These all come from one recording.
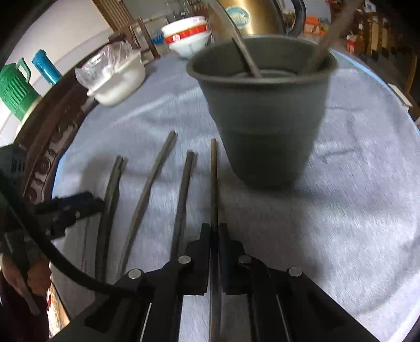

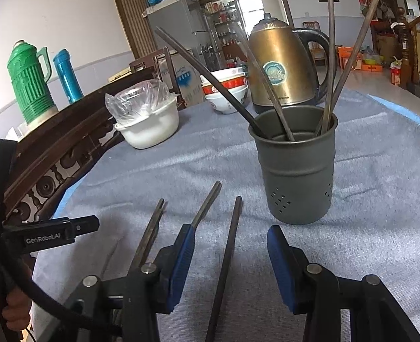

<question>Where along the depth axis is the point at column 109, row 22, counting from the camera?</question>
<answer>around 171 cm</answer>
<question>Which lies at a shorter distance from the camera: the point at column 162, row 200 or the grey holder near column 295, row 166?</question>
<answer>the grey holder near column 295, row 166</answer>
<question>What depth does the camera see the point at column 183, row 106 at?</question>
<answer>around 151 cm</answer>
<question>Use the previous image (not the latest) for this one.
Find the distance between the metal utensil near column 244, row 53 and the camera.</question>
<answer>around 8 cm</answer>
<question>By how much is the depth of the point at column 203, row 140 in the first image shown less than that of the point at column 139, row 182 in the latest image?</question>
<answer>20 cm</answer>
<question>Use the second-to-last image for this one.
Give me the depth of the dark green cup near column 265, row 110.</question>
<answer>around 6 cm</answer>
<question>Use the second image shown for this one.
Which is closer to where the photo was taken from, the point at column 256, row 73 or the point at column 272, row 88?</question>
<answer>the point at column 272, row 88</answer>
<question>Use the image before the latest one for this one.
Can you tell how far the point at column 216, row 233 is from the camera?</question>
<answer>around 12 cm</answer>
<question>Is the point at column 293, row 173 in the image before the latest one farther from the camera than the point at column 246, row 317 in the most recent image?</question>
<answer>no</answer>
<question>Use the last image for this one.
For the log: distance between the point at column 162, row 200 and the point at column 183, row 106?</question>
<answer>around 134 cm</answer>
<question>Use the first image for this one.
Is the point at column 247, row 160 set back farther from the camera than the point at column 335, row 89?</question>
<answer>no</answer>
